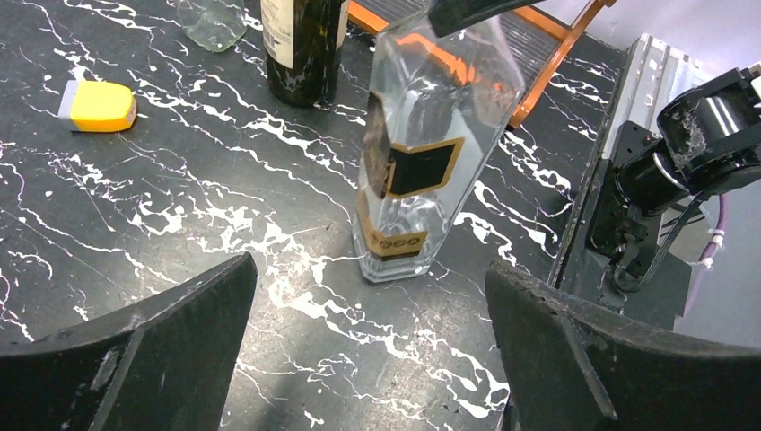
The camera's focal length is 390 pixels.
Which of the small yellow block at (99, 105) or the dark wine bottle at (305, 22) survives longer if the picture is cropped downward from its top? the small yellow block
If I tell a helper to swap the dark wine bottle at (305, 22) with the small yellow block at (99, 105), in which direction would they carry the small yellow block at (99, 105) across the image, left or right? right
Suppose wrapping paper unrolled sideways across the frame reached the small yellow block at (99, 105) first and the dark wine bottle at (305, 22) second. Which edge, left or right, did it start at? left
